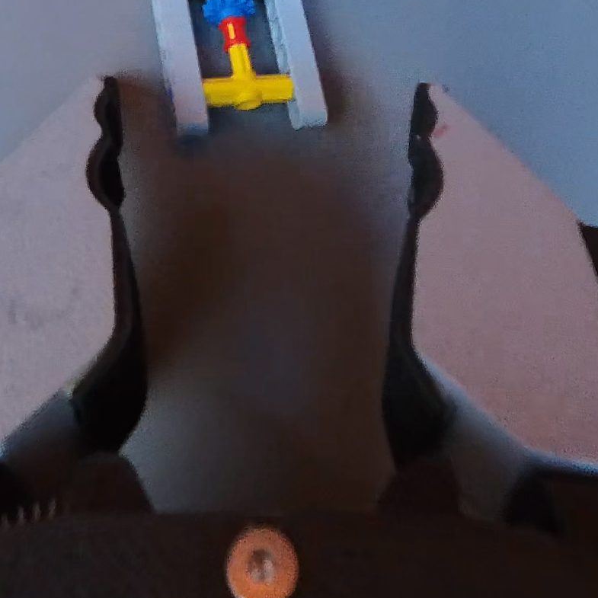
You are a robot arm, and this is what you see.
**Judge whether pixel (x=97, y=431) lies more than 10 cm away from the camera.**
no

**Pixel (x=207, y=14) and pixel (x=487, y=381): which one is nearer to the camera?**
pixel (x=487, y=381)

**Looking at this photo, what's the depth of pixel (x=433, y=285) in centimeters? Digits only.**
8.4

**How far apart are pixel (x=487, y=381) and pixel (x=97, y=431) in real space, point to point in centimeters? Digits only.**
4.5

